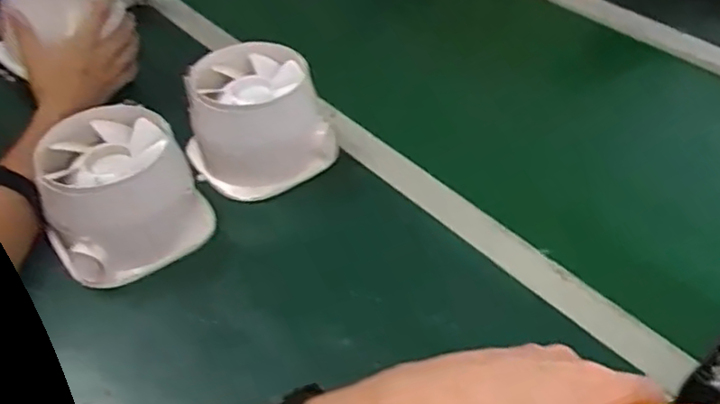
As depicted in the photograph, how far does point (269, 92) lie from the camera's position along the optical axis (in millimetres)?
700

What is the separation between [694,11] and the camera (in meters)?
0.981

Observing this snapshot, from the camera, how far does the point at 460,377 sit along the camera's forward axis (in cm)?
32.3

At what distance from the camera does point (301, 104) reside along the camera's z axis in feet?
2.167

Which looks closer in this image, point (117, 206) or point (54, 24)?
point (117, 206)

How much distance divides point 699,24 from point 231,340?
2.730ft

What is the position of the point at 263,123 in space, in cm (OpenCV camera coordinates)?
(-9.5, -7.8, 66.3)

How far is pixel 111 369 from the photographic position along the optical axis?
59.2 centimetres

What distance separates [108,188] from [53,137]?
12.4 cm

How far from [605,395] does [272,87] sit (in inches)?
19.31

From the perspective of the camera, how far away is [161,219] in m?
0.584

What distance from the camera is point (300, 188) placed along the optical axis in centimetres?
69.8

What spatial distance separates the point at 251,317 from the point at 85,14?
1.516ft

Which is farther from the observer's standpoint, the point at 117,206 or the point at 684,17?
the point at 684,17

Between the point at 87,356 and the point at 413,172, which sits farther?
the point at 413,172

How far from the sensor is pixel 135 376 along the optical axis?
59.1 centimetres

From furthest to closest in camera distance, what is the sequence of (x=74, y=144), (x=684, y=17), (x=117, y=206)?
(x=684, y=17) > (x=74, y=144) > (x=117, y=206)

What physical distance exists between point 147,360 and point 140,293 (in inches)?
2.54

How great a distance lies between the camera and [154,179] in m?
0.568

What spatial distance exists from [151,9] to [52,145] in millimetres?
455

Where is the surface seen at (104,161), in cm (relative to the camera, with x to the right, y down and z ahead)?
(-24.0, -3.8, 62.8)

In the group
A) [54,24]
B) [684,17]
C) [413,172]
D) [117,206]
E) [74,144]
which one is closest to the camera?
[117,206]

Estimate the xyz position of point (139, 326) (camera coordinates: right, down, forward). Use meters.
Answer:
(-0.199, 0.113, 0.604)
